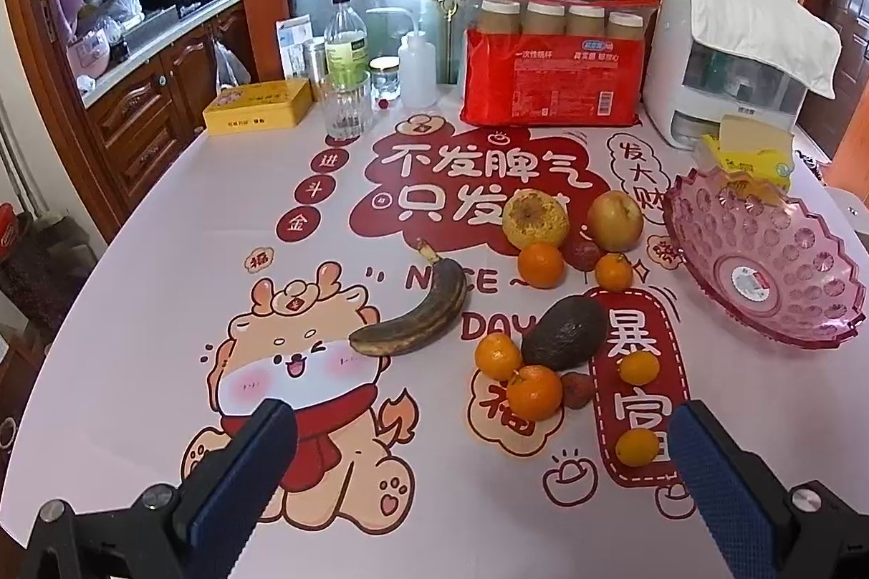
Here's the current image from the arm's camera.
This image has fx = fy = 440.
Query: Where should a robot be, right or left of the dark avocado, to pull it away from the side edge of the picture it's nearest?
Result: left
Query: If a visual-servo error is the dark avocado's pixel position minus the banana's, does the x part of that error point left or right?
Result: right
Query: If a strip of tape covers one side edge of the picture far enough to hide the banana but not the tangerine seen at (534, 389), which edge is it on: right or left?
Result: left
